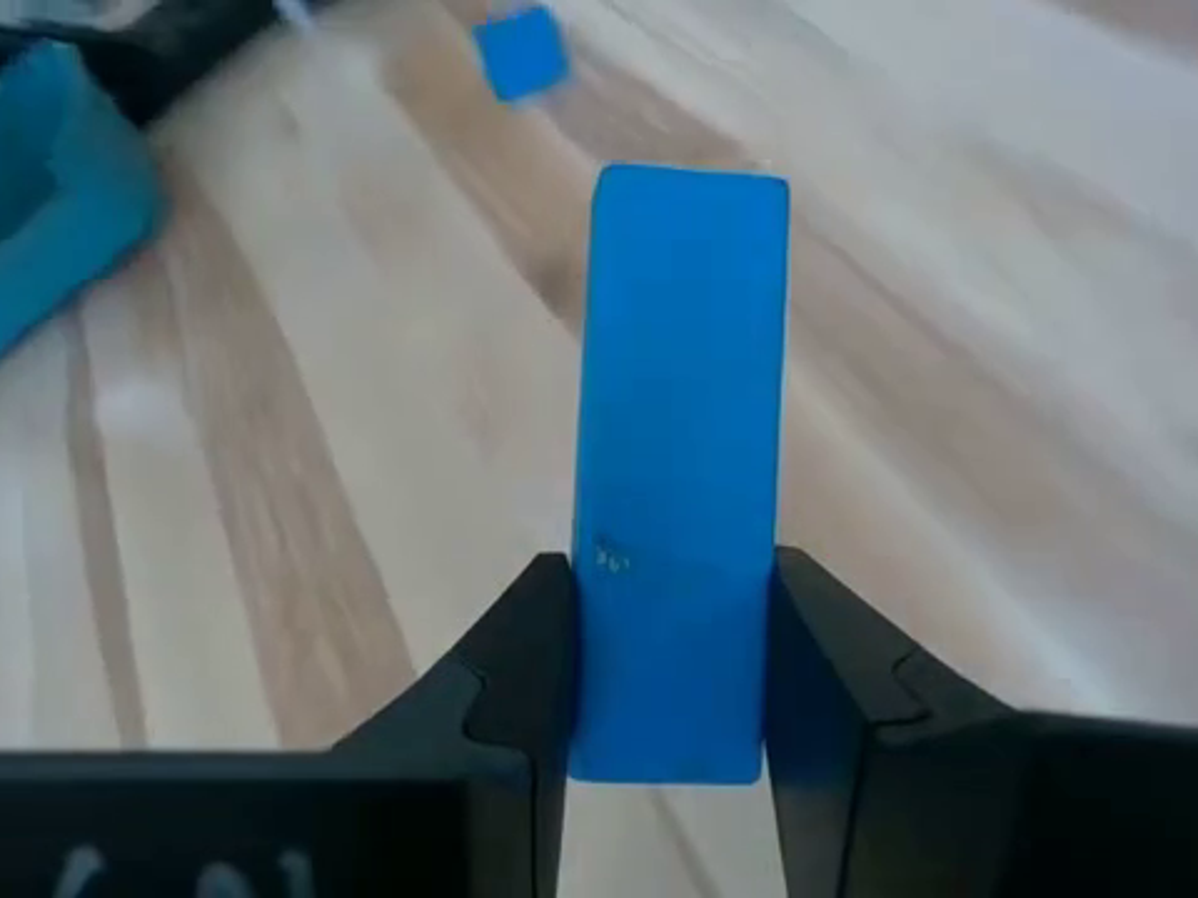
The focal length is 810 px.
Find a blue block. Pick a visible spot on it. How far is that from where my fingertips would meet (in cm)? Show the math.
Where the fingertips would meet: at (642, 594), depth ≈ 10.9 cm
Blue block: at (677, 485), depth ≈ 10.0 cm
Forward = object depth − fingertip depth = 10.0 − 10.9 = -0.9 cm
Right of the fingertips ≈ 0.4 cm
Down from the fingertips ≈ -1.5 cm
Straight-line distance = √(forward² + right² + down²) = √((-0.9)² + 0.4² + (-1.5)²) = 1.8 cm
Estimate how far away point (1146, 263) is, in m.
0.192
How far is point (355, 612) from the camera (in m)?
0.239
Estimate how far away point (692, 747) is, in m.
0.098
